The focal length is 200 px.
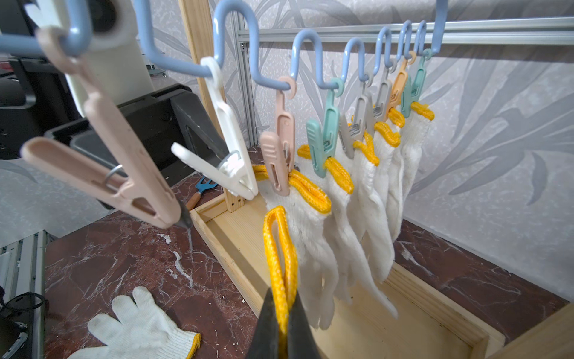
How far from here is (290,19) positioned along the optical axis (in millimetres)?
577

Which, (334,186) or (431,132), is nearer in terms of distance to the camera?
(334,186)

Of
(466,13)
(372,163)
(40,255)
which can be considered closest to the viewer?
(372,163)

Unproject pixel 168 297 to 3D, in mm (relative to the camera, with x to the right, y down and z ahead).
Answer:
(-226, 220, 406)

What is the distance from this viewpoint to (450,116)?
413mm

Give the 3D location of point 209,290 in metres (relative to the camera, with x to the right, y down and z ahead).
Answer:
(-0.145, 0.209, 0.413)

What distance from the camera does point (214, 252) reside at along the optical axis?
0.45 m

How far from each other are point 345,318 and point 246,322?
0.18m

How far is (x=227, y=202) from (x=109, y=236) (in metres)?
0.32

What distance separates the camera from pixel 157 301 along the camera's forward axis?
0.40 metres

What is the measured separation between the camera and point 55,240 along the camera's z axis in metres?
0.58

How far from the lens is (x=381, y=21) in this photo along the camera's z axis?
0.43 meters

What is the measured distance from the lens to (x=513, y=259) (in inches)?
16.90

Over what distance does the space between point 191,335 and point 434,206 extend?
58.8 centimetres

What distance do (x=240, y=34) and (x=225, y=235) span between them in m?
0.64

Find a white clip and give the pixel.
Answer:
[229, 161]

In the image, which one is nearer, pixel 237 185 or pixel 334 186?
pixel 237 185

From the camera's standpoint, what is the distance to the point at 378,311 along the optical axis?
1.189 ft
